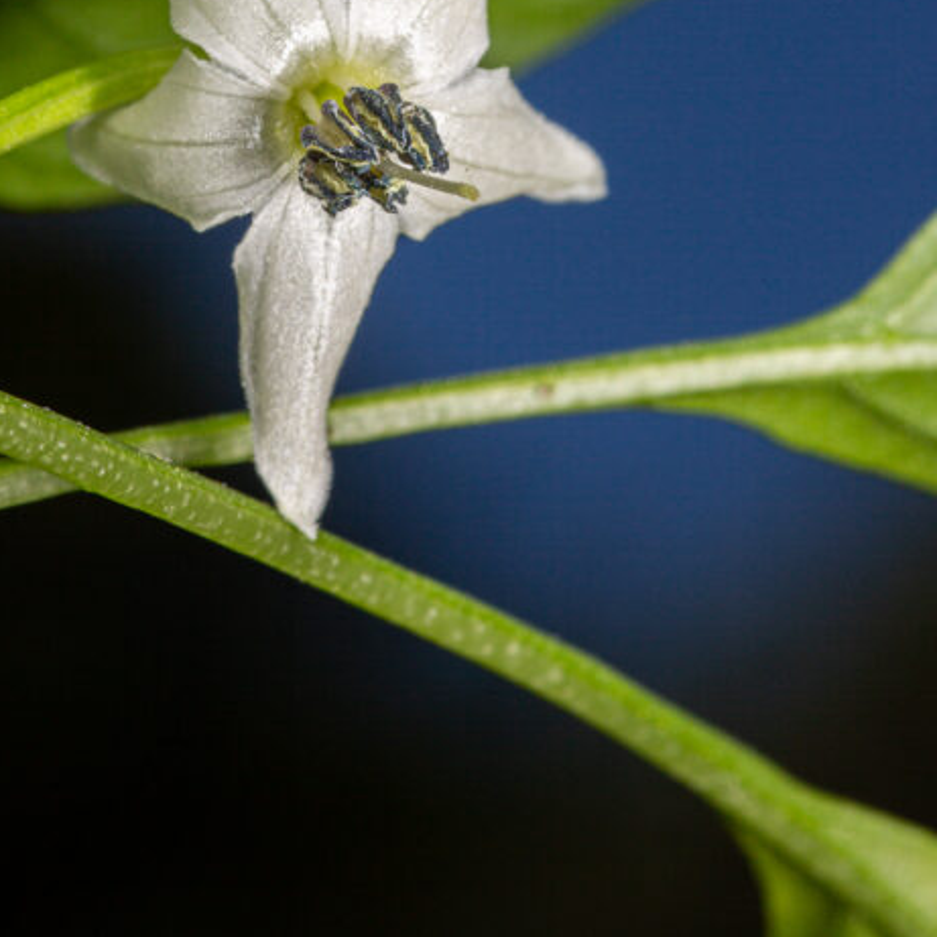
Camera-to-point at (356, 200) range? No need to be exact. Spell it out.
Ninety-seven millimetres.
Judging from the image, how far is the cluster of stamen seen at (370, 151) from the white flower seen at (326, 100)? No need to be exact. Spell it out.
Three millimetres.
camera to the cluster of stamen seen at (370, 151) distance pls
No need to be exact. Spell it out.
Ninety-seven millimetres.
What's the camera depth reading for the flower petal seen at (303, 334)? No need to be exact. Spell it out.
Ninety-five millimetres.
